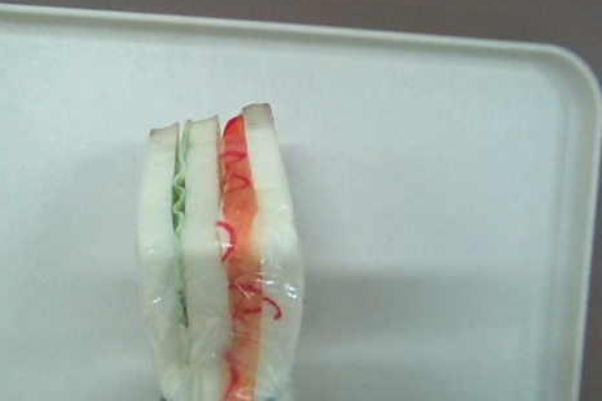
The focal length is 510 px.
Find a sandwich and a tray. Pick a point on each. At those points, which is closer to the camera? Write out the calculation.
Sandwich: pixel (219, 289), depth ≈ 13.3 cm
Tray: pixel (454, 237), depth ≈ 26.3 cm
Comparison: 13.3 < 26.3
Closer to the camera: sandwich
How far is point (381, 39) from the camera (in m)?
0.248
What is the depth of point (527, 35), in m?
0.262
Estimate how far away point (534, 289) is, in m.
0.271
